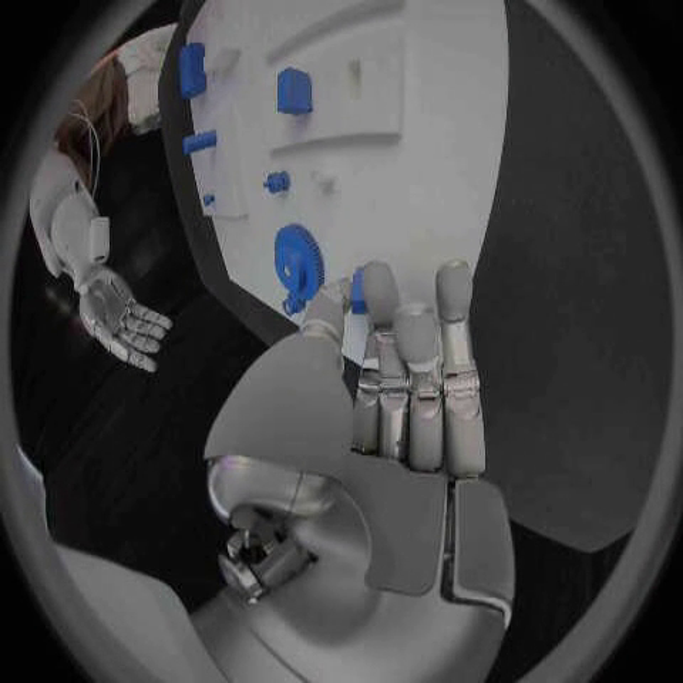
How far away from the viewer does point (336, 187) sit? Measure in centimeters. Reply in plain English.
The distance from the camera to point (336, 187) is 12.1 cm.
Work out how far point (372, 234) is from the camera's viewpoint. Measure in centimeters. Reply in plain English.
Along the camera's viewing axis, point (372, 234) is 12.6 cm out.
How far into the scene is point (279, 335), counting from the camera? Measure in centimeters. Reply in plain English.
Seen from the camera, point (279, 335) lies at a depth of 33.0 cm.
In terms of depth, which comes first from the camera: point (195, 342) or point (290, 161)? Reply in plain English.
Between point (195, 342) and point (290, 161), the one more in the foreground is point (290, 161).
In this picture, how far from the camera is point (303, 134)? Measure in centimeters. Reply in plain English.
Measured from the camera, point (303, 134) is 10.2 cm away.
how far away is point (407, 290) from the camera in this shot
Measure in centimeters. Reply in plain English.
Point (407, 290) has a depth from the camera of 13.2 cm.
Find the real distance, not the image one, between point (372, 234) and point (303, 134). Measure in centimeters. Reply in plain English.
The distance separating point (372, 234) and point (303, 134) is roughly 7.5 cm.
